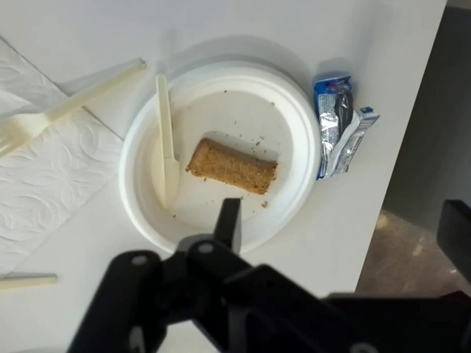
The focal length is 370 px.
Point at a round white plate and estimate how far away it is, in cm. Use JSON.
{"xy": [240, 105], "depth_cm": 37.9}
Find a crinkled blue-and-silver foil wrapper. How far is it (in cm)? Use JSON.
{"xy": [337, 133], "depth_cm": 41.8}
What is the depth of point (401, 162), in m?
0.732
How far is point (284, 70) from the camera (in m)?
0.385
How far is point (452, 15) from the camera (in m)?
0.646
